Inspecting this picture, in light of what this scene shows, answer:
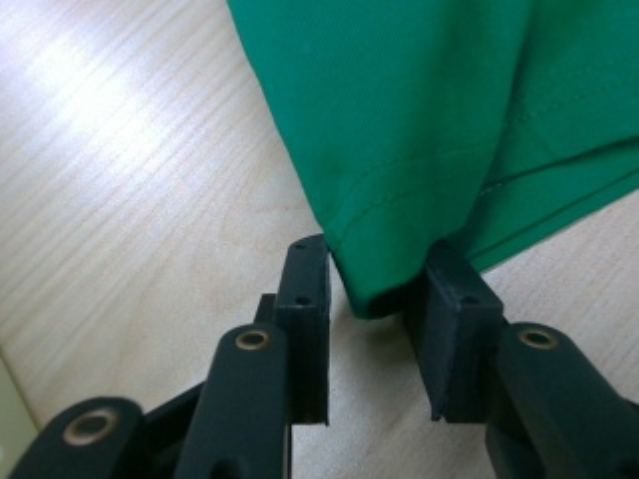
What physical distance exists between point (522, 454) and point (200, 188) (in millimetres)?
120

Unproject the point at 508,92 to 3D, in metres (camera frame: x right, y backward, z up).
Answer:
(0.047, -0.106, 0.037)

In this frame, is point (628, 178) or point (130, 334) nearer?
point (628, 178)

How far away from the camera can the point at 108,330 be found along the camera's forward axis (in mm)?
136

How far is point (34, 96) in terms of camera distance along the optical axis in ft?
0.643

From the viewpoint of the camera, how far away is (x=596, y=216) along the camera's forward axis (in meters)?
0.107

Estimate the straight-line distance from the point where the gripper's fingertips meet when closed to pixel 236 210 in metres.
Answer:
0.051

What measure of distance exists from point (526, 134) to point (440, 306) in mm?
53

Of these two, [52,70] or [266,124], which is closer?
[266,124]

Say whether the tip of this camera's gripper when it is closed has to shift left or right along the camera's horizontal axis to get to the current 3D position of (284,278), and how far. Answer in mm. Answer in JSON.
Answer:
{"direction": "left", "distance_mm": 20}

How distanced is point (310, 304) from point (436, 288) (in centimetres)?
2.4

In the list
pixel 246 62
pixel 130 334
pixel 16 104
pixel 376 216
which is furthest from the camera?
pixel 16 104

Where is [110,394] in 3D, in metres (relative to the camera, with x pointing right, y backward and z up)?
(-0.061, -0.128, -0.045)

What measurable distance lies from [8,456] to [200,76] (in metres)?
0.136

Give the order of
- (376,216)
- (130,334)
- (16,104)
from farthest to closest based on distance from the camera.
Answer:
(16,104), (130,334), (376,216)

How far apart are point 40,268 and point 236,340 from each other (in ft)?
0.397

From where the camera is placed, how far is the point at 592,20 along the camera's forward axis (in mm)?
113

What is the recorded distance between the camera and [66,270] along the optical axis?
151 mm

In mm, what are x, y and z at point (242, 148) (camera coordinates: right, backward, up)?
(-26, -149, 31)

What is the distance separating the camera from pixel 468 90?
0.102 meters

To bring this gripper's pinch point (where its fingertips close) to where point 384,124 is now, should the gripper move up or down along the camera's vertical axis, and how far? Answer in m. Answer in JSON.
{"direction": "up", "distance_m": 0.036}

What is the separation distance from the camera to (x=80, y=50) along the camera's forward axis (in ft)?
0.654

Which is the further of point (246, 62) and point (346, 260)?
point (246, 62)

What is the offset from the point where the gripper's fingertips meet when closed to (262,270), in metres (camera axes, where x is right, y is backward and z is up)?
(-0.030, -0.016, -0.002)

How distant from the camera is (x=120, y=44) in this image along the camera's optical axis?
192 mm

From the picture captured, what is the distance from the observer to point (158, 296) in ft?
0.445

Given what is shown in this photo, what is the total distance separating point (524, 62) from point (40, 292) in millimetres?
168
